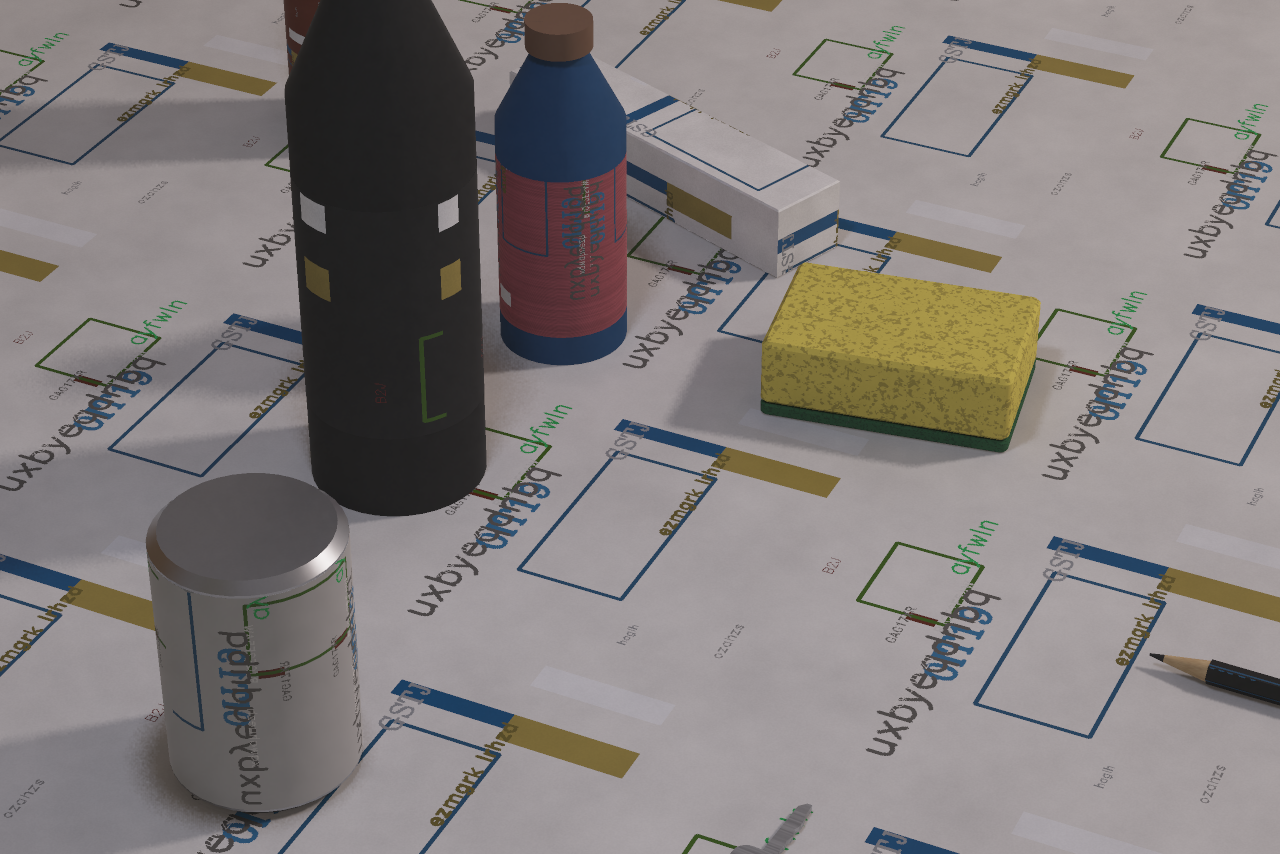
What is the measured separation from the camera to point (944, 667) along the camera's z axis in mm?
1261

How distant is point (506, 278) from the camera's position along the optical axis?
1.43 m

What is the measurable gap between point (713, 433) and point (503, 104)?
0.17 m

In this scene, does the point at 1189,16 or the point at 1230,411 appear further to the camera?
the point at 1189,16

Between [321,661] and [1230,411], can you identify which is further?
[1230,411]

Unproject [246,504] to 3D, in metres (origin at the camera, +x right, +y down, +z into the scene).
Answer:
(-0.145, 0.029, 1.164)

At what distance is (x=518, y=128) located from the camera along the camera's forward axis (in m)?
1.38

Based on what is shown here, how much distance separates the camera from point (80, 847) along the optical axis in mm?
1174

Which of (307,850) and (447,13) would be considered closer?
(307,850)

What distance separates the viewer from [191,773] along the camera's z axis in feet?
3.89

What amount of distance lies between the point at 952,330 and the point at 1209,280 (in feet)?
0.56

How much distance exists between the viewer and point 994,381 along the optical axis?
1363mm

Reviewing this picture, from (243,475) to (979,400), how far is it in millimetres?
352

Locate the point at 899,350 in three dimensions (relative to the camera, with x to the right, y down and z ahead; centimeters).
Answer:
(11.3, -3.3, 138.0)

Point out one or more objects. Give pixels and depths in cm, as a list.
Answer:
- bottle (561, 197): 138.9 cm
- can (256, 641): 113.8 cm

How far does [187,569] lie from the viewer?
44.57 inches

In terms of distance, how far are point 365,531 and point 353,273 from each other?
12.1cm

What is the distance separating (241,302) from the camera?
4.865 feet
